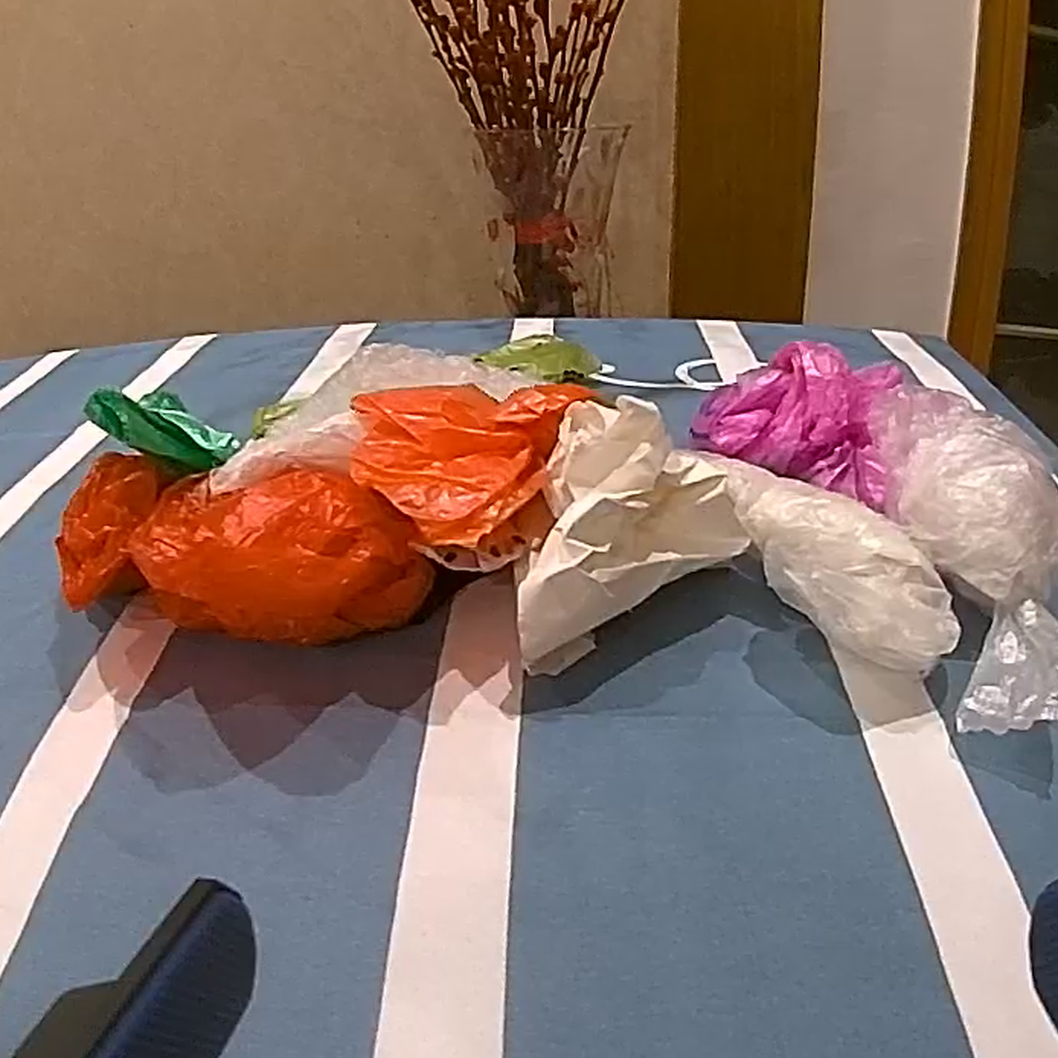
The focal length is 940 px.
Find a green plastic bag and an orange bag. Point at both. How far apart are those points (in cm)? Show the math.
Green plastic bag: pixel (150, 421), depth: about 28.9 cm
Orange bag: pixel (302, 560), depth: about 26.3 cm
Difference in the image plane: about 8.9 cm
Depth difference = 28.9 - 26.3 = 2.6 cm
Distance = sqrt(difference in the image plane^2 + depth difference^2) = sqrt(8.9^2 + 2.6^2) = 9.3 cm
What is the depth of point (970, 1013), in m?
0.20
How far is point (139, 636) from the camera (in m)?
0.31
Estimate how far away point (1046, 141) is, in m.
1.23
